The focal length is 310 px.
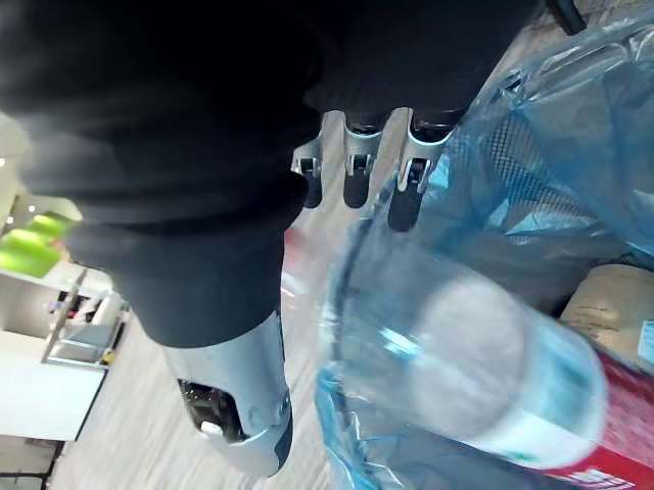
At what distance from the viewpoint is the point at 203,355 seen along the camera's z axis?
2.71 inches

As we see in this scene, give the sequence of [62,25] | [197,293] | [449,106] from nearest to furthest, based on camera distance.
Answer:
[62,25]
[197,293]
[449,106]

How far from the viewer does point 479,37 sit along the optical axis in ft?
0.213

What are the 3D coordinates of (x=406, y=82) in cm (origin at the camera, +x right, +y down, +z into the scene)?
(2.1, -4.2, 7.5)

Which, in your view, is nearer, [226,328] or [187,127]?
[187,127]

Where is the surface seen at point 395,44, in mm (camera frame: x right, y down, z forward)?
(16, -43, 63)

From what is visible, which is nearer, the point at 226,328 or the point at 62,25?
the point at 62,25

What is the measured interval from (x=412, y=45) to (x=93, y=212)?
2.73 inches

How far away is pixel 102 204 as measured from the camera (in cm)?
5.2

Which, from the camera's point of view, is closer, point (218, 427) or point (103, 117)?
point (103, 117)

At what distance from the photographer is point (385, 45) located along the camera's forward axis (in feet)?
0.204

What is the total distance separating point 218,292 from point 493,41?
7.9cm

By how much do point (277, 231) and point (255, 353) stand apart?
0.031 m

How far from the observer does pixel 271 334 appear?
7.7 cm

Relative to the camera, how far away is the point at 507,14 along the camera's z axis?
6.2 cm

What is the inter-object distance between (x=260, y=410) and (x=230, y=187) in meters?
0.057

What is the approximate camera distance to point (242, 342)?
2.77 inches

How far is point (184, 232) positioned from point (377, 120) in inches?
4.43

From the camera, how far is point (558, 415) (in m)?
0.100

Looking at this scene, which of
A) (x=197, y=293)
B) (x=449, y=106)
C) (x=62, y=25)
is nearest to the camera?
(x=62, y=25)

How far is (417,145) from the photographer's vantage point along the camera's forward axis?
12.6 centimetres

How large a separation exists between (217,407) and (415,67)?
9.1cm

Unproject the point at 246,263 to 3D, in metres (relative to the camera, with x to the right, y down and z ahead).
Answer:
(-0.014, 0.002, 0.062)
